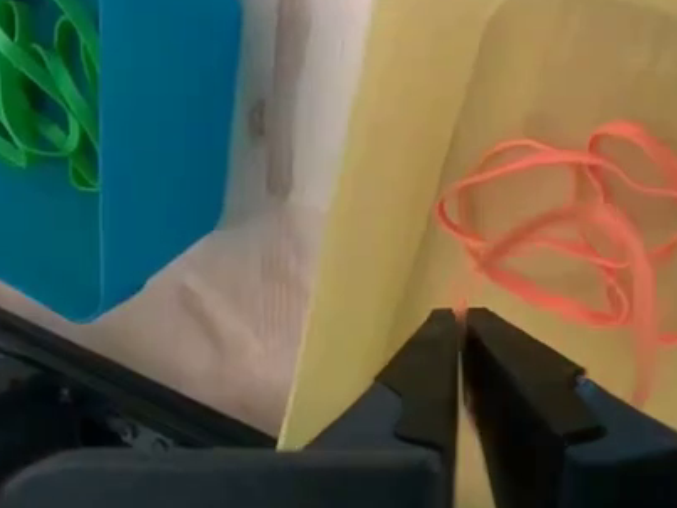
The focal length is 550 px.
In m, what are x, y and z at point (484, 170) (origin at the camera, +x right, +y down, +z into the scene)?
(0.050, -0.029, 0.182)

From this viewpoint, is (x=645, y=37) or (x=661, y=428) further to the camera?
(x=645, y=37)

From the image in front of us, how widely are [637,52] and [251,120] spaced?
14.2cm

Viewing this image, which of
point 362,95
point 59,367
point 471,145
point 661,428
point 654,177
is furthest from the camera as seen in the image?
point 59,367

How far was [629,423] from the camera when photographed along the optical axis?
5.9 cm

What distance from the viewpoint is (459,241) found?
19.6 cm

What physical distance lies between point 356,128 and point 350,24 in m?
0.076

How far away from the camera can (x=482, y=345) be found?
0.083 metres

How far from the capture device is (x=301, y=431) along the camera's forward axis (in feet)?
0.625

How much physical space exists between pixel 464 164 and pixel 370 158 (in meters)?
0.054

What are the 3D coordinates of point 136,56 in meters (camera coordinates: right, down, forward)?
(-0.058, -0.057, 0.163)

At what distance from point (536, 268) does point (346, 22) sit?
0.109m

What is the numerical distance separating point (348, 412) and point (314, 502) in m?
0.029

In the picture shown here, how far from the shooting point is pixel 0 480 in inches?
11.35

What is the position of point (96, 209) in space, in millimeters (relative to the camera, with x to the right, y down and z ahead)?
(-103, -19, 248)

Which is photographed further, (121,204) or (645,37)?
(121,204)

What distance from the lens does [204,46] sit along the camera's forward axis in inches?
7.44

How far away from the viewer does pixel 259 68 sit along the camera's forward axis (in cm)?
21.2

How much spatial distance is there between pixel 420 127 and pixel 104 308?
122mm

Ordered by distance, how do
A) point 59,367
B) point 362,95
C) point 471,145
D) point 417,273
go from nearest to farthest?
point 362,95
point 471,145
point 417,273
point 59,367

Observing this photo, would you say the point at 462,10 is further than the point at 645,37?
Yes

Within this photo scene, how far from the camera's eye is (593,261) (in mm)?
171

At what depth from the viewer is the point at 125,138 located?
0.172 meters
